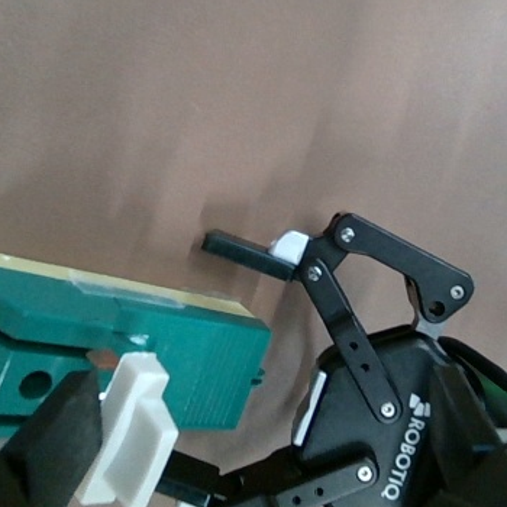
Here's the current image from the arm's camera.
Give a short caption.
Robotiq gripper beside a green object
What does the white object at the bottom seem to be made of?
Plastic
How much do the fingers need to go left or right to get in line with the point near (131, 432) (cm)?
Left 3.3cm.
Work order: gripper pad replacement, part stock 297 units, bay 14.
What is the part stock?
297 units
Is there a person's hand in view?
No, there is no hand in view.
